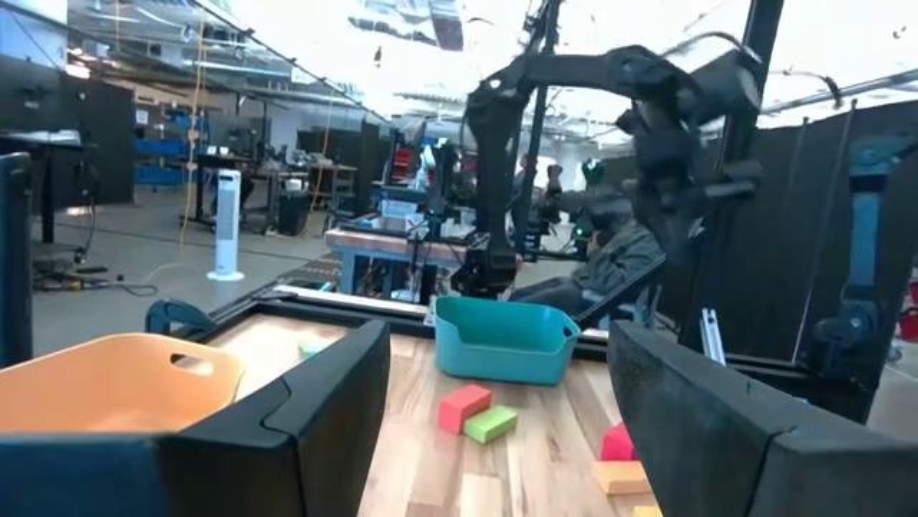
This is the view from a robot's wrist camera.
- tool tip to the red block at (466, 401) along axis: 33.2 cm.
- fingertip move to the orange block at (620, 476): 13.7 cm right, 28.0 cm down and 24.3 cm forward.
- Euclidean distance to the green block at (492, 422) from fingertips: 42.0 cm.
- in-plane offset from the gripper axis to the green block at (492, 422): 2.2 cm right and 27.7 cm down.
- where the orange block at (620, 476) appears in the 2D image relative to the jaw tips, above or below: Below.
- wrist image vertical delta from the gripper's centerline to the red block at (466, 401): 26.2 cm down.
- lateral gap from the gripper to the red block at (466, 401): 0.6 cm left.
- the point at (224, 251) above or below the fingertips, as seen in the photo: Above.
